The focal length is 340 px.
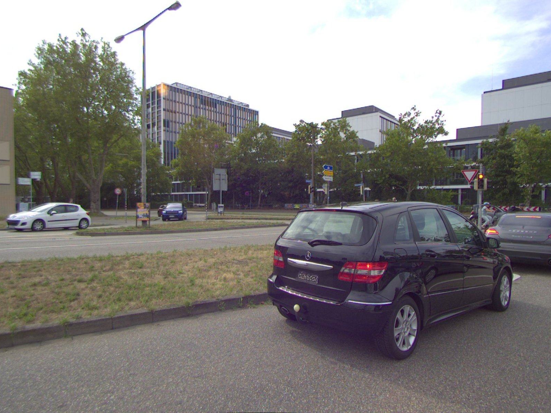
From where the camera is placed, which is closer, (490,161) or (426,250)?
(426,250)

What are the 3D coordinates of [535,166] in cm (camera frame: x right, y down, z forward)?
(2733, -409, 3679)

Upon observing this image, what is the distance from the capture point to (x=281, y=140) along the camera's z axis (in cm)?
5043

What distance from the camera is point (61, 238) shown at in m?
11.3

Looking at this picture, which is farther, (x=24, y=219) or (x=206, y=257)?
(x=24, y=219)

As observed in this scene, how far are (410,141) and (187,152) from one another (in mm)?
37448

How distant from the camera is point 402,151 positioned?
41.7 meters

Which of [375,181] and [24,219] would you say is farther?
[375,181]

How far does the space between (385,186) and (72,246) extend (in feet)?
146

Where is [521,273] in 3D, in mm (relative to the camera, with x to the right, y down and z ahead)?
(5628, 1468, 7980)

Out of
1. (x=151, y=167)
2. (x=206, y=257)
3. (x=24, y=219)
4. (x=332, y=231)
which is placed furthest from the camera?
(x=151, y=167)

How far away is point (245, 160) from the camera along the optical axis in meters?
57.6

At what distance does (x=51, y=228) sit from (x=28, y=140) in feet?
157

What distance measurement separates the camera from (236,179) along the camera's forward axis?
192ft

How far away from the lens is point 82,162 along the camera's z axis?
4500cm

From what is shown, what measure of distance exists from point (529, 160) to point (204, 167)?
48.1m

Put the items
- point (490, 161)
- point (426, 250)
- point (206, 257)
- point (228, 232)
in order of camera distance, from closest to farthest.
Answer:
point (426, 250), point (206, 257), point (228, 232), point (490, 161)

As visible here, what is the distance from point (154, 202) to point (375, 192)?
49.0 metres

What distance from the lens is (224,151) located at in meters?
60.2

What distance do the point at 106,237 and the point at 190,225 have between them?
17.5 ft

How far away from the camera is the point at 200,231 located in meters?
15.8

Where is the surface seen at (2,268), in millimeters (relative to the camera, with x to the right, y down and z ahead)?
(-4440, 971, 5350)

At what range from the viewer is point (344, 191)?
1944 inches
